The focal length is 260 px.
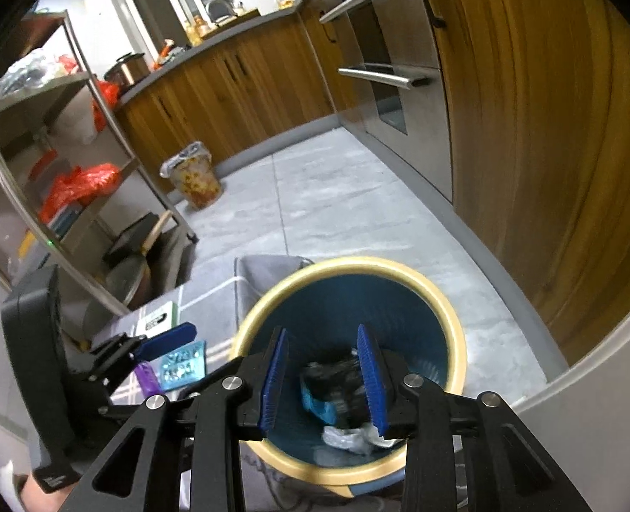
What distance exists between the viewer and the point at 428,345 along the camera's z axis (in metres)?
0.28

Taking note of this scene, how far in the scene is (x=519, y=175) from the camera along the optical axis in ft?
0.92

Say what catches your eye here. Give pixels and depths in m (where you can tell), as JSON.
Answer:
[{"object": "blue blister pack", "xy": [182, 365], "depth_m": 0.332}, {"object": "purple tube", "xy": [147, 376], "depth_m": 0.324}, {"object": "metal shelf rack", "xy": [116, 194]}]

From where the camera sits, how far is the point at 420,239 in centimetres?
65.7

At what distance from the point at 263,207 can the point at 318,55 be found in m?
0.85

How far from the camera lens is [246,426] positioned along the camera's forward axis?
6.1 centimetres

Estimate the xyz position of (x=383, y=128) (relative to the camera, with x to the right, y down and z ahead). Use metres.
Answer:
(0.222, -0.425, 0.778)

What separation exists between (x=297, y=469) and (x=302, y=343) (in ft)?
0.70

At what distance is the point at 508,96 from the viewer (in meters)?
0.22

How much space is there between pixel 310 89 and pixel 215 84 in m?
0.52

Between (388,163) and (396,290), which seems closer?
(396,290)

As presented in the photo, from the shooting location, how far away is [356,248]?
715 mm

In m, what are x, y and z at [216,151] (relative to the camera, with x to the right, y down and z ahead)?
(-0.571, -0.606, 1.359)

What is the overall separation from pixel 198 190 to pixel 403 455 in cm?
132.9

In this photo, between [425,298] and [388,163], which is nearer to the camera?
[425,298]

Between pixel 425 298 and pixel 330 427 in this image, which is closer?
pixel 425 298

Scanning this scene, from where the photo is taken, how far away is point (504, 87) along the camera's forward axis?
0.22 m

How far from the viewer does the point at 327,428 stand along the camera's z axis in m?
0.33
